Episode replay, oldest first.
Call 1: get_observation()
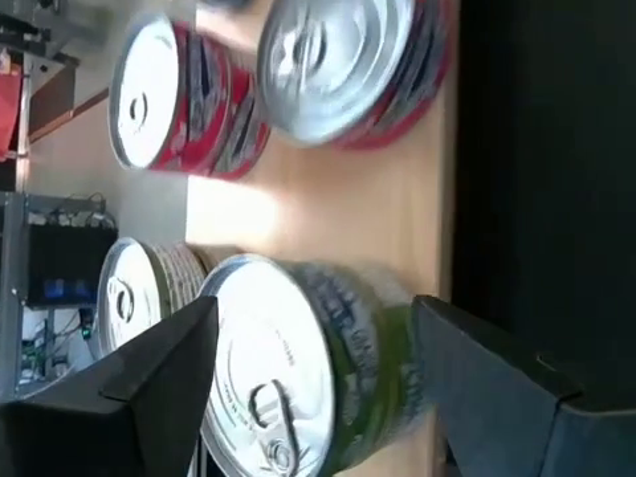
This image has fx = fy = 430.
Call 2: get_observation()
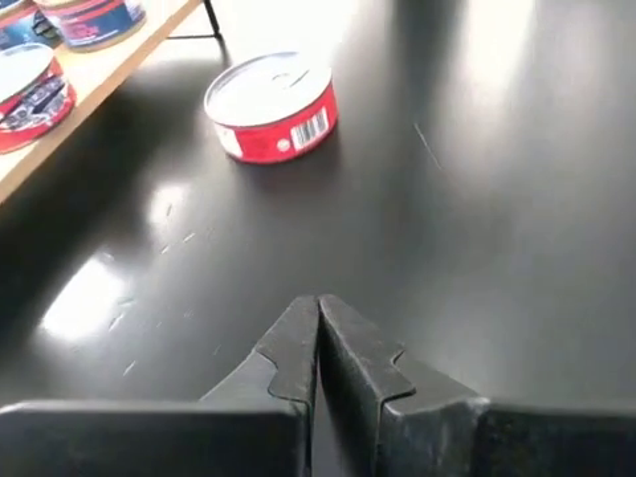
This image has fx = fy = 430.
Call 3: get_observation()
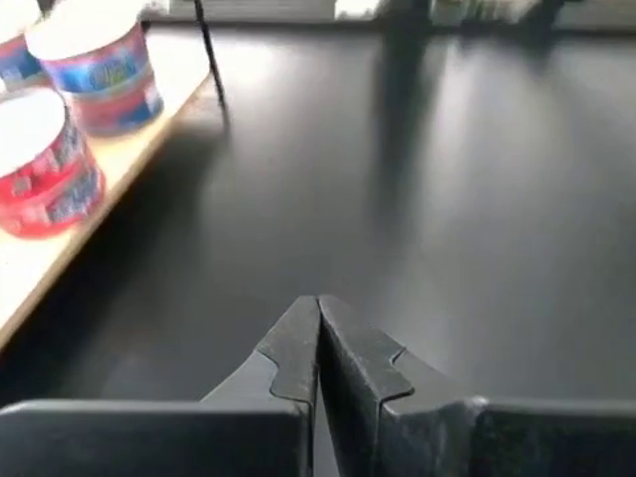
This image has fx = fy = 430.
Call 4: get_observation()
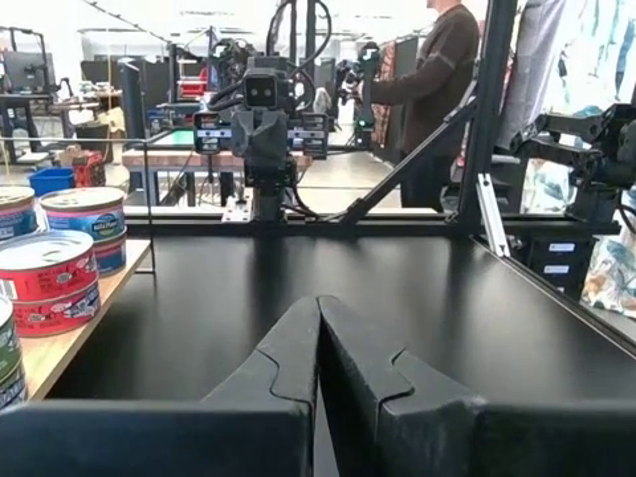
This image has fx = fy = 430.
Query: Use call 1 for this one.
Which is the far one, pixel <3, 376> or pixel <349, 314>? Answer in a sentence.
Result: Given pixel <3, 376> and pixel <349, 314>, the farther one from the lens is pixel <3, 376>.
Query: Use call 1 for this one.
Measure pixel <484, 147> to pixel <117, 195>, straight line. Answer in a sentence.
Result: Pixel <484, 147> and pixel <117, 195> are 2702 mm apart.
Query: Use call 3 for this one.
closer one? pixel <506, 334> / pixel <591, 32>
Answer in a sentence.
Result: The nearer to the camera, of pixel <506, 334> and pixel <591, 32>, is pixel <506, 334>.
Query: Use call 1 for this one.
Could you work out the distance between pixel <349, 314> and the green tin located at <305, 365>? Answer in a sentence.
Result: Pixel <349, 314> and the green tin located at <305, 365> sit about 21 mm from each other.
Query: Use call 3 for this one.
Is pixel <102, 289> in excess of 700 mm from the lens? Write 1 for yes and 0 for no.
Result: 0
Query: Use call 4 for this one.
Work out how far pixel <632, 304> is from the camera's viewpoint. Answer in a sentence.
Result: The range from the camera to pixel <632, 304> is 2182 mm.
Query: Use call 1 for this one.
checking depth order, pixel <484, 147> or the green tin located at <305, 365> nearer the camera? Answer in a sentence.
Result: Of the two, pixel <484, 147> and the green tin located at <305, 365>, the one nearest the camera is the green tin located at <305, 365>.
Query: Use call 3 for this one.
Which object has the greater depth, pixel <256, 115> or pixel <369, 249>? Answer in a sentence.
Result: Between pixel <256, 115> and pixel <369, 249>, the one lying at greater depth is pixel <256, 115>.
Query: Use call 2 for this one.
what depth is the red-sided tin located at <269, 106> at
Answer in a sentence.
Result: The red-sided tin located at <269, 106> has a depth from the camera of 263 mm.
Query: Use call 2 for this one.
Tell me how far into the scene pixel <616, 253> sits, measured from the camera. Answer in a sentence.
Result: In camera coordinates, pixel <616, 253> has a depth of 197 mm.
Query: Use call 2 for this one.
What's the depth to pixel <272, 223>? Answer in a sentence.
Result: In camera coordinates, pixel <272, 223> has a depth of 244 mm.
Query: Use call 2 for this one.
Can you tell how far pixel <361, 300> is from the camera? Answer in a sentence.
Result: The camera depth at pixel <361, 300> is 203 mm.
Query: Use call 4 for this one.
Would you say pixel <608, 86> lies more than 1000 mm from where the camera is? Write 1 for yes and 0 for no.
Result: 1
